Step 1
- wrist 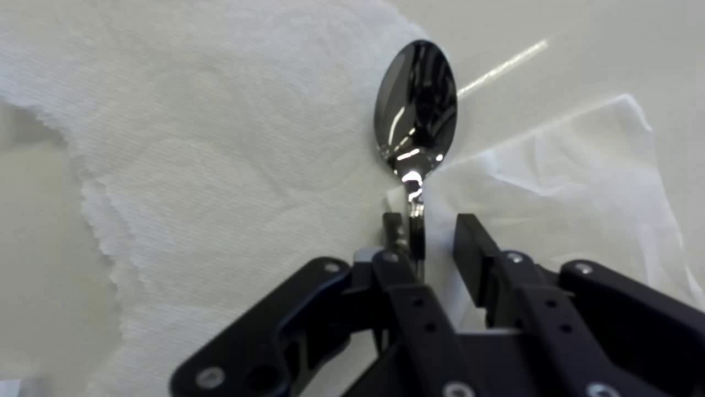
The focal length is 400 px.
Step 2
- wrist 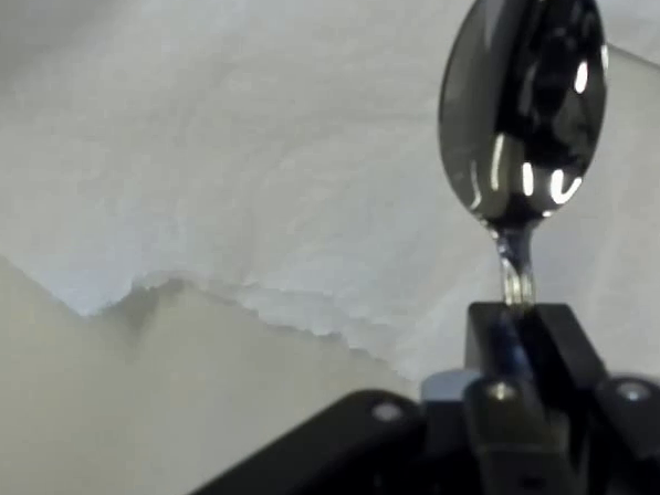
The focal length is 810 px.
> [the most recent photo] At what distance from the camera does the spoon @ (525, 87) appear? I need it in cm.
15.9
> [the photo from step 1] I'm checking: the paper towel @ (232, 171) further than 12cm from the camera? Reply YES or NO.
YES
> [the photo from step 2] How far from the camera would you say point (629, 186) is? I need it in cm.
25.7
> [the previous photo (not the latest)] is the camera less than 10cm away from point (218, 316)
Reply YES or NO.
NO
